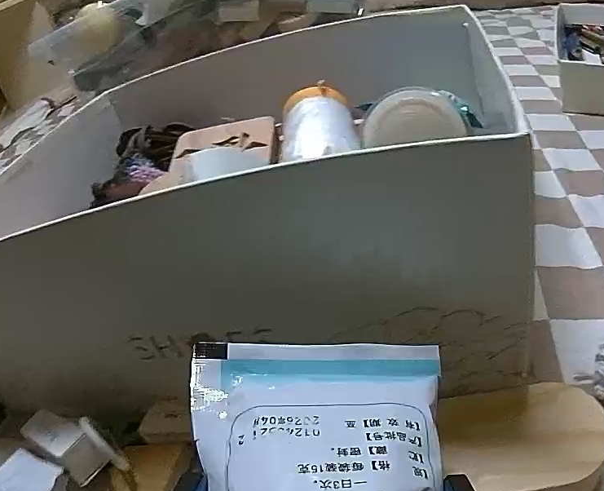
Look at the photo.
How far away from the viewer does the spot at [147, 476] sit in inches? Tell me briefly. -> That's 7.2 inches.
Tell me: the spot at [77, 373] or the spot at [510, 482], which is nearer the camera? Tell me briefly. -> It looks like the spot at [510, 482] is nearer.
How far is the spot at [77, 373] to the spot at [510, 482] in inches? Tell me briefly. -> Close to 7.5 inches.
